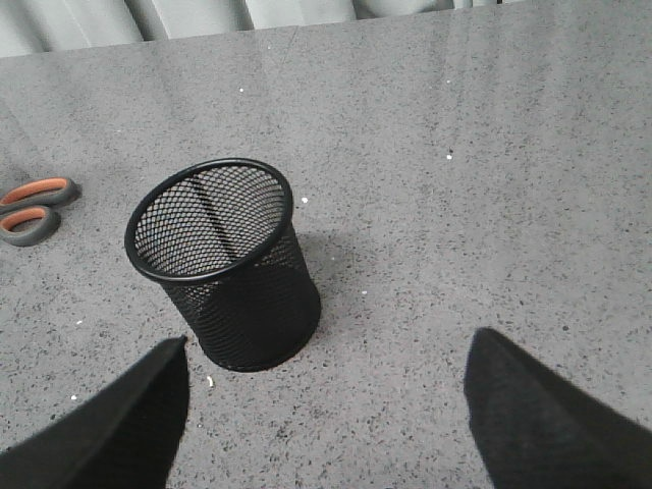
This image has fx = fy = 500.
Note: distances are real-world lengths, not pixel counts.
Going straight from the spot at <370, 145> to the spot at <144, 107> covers 267 mm.
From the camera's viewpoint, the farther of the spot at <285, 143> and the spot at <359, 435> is the spot at <285, 143>.
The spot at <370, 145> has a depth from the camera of 431 mm.
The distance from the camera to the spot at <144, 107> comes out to 542 mm.
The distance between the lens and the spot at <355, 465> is 254 mm.
